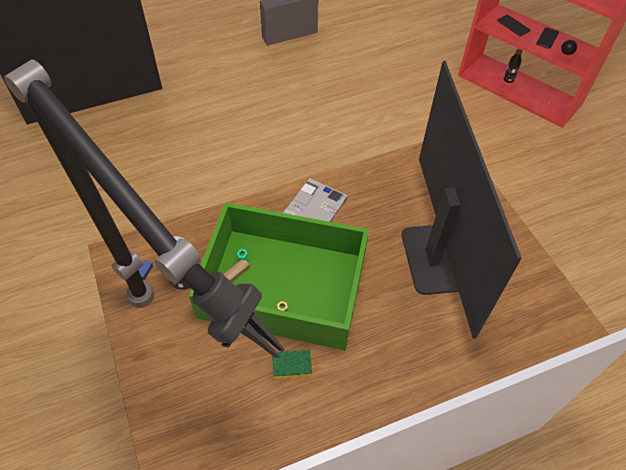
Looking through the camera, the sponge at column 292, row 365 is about 4.7ft away.
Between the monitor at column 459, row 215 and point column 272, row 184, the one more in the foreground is the monitor at column 459, row 215.
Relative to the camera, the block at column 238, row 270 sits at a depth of 5.2ft.
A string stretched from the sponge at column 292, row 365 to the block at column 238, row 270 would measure 1.0ft.
